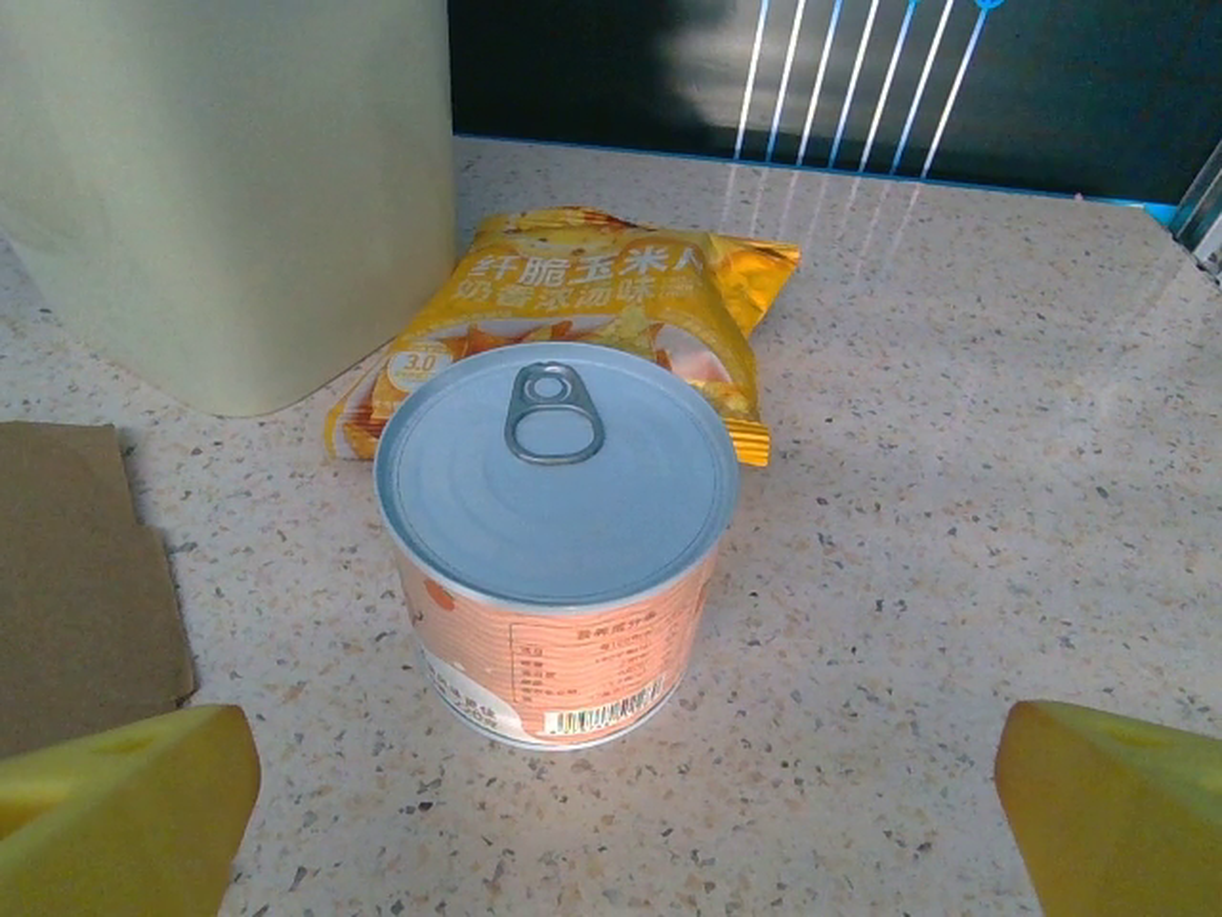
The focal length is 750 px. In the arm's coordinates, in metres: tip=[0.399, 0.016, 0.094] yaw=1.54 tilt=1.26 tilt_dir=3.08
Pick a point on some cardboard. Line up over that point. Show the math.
Cardboard: at (77, 574)
Spot straight below the gripper: below the picture
Gap right in the picture ~ -0.138 m
Gap up in the picture ~ 0.079 m
Picture right, in the arm's axes = (cos(yaw), sin(yaw)) = (cos(1.54), sin(1.54)) = (0.031, 1.000)
Picture up, in the arm's axes = (-sin(yaw), cos(yaw)) = (-1.000, 0.031)
Move = gap right * picture right + gap up * picture up = -0.138 * (0.031, 1.000) + 0.079 * (-1.000, 0.031) = (-0.083, -0.136) m
New position = tip + move = (0.399, 0.016) + (-0.083, -0.136) = (0.316, -0.120) m
Distance to move = sqrt((-0.083)**2 + (-0.136)**2) = 0.159 m
Lined up before moving (within 0.02 m)? 0.159 >= 0.02, so no
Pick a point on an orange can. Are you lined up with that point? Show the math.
Orange can: at (554, 545)
Spot straight below the gripper: below the picture
Gap right in the picture ~ -0.010 m
Gap up in the picture ~ 0.048 m
Picture right, in the arm's axes = (cos(yaw), sin(yaw)) = (cos(1.54), sin(1.54)) = (0.031, 1.000)
Picture up, in the arm's axes = (-sin(yaw), cos(yaw)) = (-1.000, 0.031)
Move = gap right * picture right + gap up * picture up = -0.010 * (0.031, 1.000) + 0.048 * (-1.000, 0.031) = (-0.048, -0.009) m
New position = tip + move = (0.399, 0.016) + (-0.048, -0.009) = (0.351, 0.007) m
Distance to move = sqrt((-0.048)**2 + (-0.009)**2) = 0.049 m
Lined up (within 0.02 m)? 0.049 >= 0.02, so no
